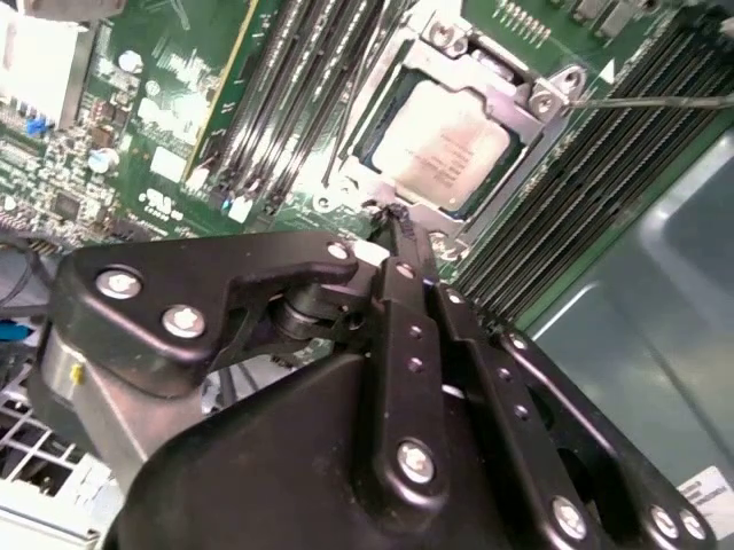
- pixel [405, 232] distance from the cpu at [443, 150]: 4.2 centimetres
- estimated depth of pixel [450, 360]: 10.8 centimetres
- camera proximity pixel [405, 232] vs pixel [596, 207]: pixel [405, 232]
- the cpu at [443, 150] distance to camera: 18.1 centimetres
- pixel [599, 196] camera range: 19.0 centimetres
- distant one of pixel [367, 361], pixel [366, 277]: pixel [366, 277]
